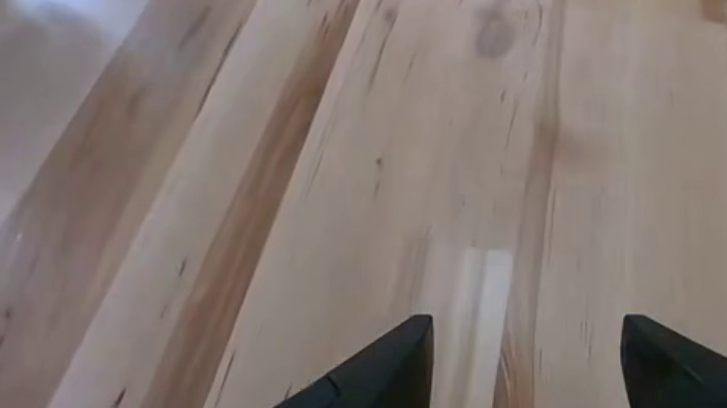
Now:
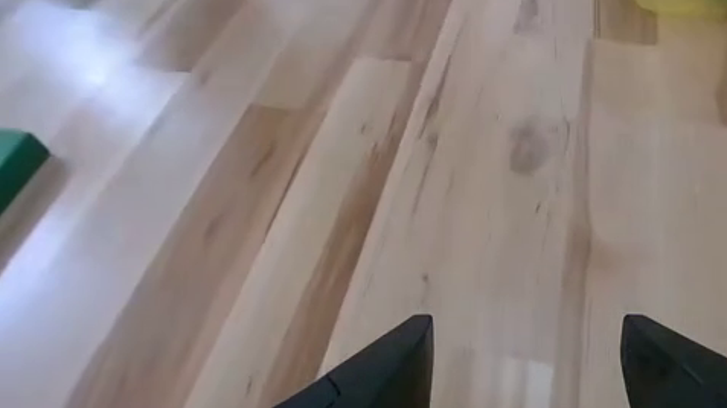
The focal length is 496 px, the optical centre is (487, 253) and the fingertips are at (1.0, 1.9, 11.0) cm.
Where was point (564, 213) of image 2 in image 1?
[532, 103]
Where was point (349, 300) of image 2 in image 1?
[295, 183]
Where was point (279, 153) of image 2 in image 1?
[214, 18]
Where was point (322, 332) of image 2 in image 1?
[265, 214]
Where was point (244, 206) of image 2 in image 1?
[174, 76]
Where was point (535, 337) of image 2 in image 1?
[495, 226]
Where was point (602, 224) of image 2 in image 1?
[571, 117]
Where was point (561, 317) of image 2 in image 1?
[524, 209]
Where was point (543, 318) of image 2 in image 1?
[504, 209]
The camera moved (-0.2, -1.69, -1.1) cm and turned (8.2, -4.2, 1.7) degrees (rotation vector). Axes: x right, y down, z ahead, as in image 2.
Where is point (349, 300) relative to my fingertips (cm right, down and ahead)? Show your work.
Same point in image 1: (295, 183)
Lens distortion: small
With the camera's turn undone = (295, 183) rotated by (-8.2, 4.2, -1.7) degrees = (336, 260)
Shift in y = 260 - 300 = -40 px
Pixels from centre = 260 - 253 = 7 px
Depth = (focal length × move down - pixels from centre × move ahead) / shift = (496 × (-1.69) - 7 × (-1.1)) / (-40) = (-838.24 - (-7.7)) / (-40) = -830.54 / (-40) = 20.8 cm
Right of the camera = (x - centre x) × depth / focal length = (349 - 487) × 20.8 / 496 = -5.8 cm
Down from the camera = (y - centre y) × depth / focal length = (300 - 253) × 20.8 / 496 = 2.0 cm
From the fingertips = (right, down, depth) - fingertips = (-5.8, 2.0, 20.8) - (1.0, 1.9, 11.0) = (-6.8, 0.1, 9.8) cm
If I closed now, would that point be between the fingertips? no
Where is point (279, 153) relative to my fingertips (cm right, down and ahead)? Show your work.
Same point in image 1: (214, 18)
Lens distortion: small
With the camera's turn undone = (214, 18) rotated by (-8.2, 4.2, -1.7) degrees = (267, 113)
Shift in y = 113 - 153 = -40 px
Pixels from centre = 113 - 253 = -140 px
Depth = (focal length × move down - pixels from centre × move ahead) / shift = (496 × (-1.69) - (-140) × (-1.1)) / (-40) = (-838.24 - 154) / (-40) = -992.24 / (-40) = 24.8 cm
Right of the camera = (x - centre x) × depth / focal length = (279 - 487) × 24.8 / 496 = -10.4 cm
Down from the camera = (y - centre y) × depth / focal length = (153 - 253) × 24.8 / 496 = -5.0 cm
From the fingertips = (right, down, depth) - fingertips = (-10.4, -5.0, 24.8) - (1.0, 1.9, 11.0) = (-11.4, -6.9, 13.8) cm
If I closed now, would that point be between the fingertips? no
